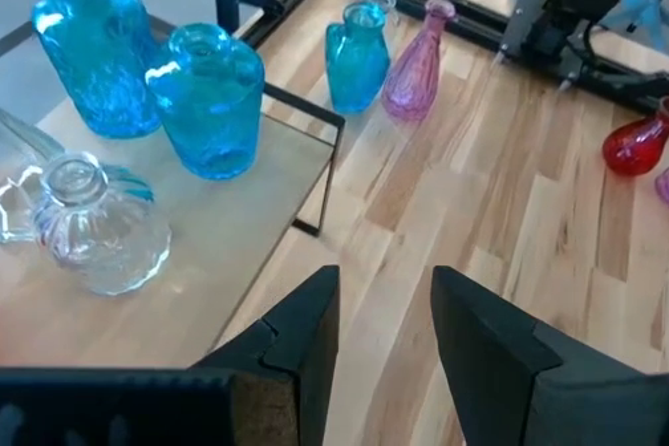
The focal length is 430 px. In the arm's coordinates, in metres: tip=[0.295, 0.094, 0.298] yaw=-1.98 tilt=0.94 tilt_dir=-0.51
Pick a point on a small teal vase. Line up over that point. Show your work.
Small teal vase: at (205, 78)
Spot straight below the gripper: (317, 433)
Gap right in the picture ≈ -0.085 m
Gap up in the picture ≈ 0.154 m
Picture right, in the arm's axes = (cos(yaw), sin(yaw)) = (cos(-1.98), sin(-1.98)) = (-0.398, -0.917)
Picture up, in the arm's axes = (-sin(yaw), cos(yaw)) = (0.917, -0.398)
Move = gap right × picture right + gap up × picture up = -0.085 × (-0.398, -0.917) + 0.154 × (0.917, -0.398) = (0.175, 0.017) m
Target = tip + move = (0.295, 0.094) + (0.175, 0.017) = (0.470, 0.111) m
Length of the move = √(0.175² + 0.017²) = 0.176 m
Lined up already (within 0.02 m)? 0.176 ≥ 0.02, so no
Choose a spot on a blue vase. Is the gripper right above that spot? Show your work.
Blue vase: at (89, 15)
Spot straight below the gripper: (317, 433)
Gap right in the picture ≈ -0.155 m
Gap up in the picture ≈ 0.187 m
Picture right, in the arm's axes = (cos(yaw), sin(yaw)) = (cos(-1.98), sin(-1.98)) = (-0.398, -0.917)
Picture up, in the arm's axes = (-sin(yaw), cos(yaw)) = (0.917, -0.398)
Move = gap right × picture right + gap up × picture up = -0.155 × (-0.398, -0.917) + 0.187 × (0.917, -0.398) = (0.233, 0.068) m
Target = tip + move = (0.295, 0.094) + (0.233, 0.068) = (0.528, 0.162) m
Length of the move = √(0.233² + 0.068²) = 0.243 m
Lined up (within 0.02 m)? 0.243 ≥ 0.02, so no
